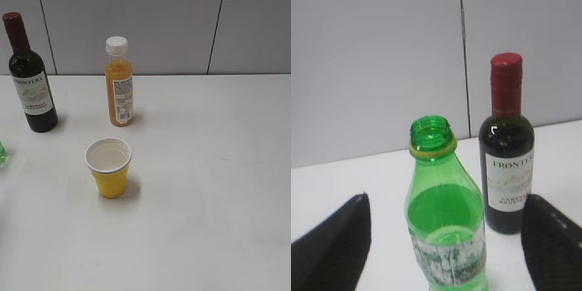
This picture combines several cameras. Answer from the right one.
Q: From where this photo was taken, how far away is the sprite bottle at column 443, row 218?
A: about 21.7 cm
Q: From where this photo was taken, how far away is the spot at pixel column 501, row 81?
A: about 27.8 cm
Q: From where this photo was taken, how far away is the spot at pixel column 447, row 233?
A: about 21.9 cm
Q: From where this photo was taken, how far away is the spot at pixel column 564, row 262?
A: about 8.5 cm
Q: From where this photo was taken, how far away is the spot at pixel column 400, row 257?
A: about 38.7 cm
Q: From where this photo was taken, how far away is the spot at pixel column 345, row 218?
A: about 9.6 cm
